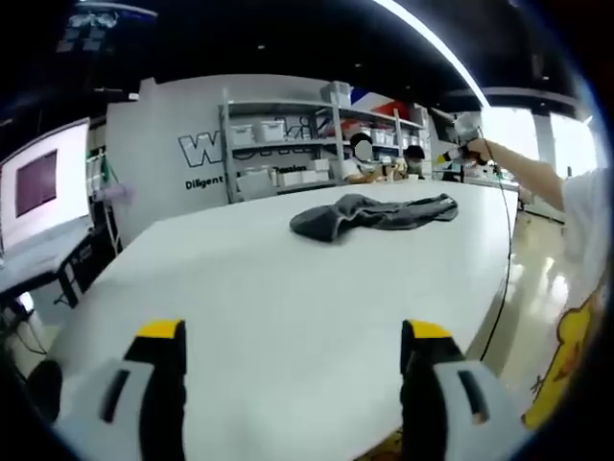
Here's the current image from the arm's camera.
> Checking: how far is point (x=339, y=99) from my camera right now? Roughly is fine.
About 2.7 meters
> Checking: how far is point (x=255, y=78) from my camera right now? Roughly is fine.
About 2.5 meters
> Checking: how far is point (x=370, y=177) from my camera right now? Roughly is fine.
About 1.6 meters
